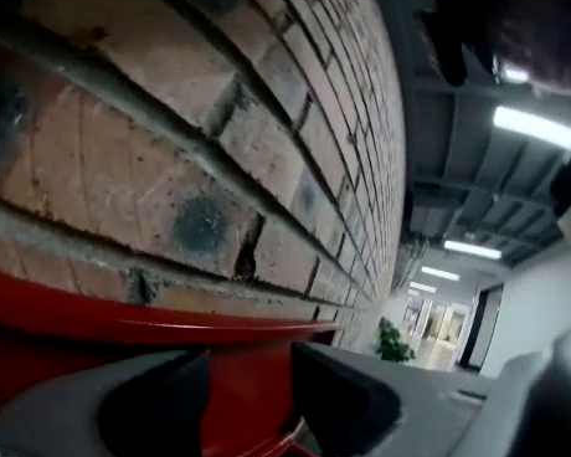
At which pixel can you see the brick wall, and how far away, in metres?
(168, 106), 0.069 m

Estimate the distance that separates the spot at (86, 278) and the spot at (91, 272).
0.003 m

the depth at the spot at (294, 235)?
0.175 m

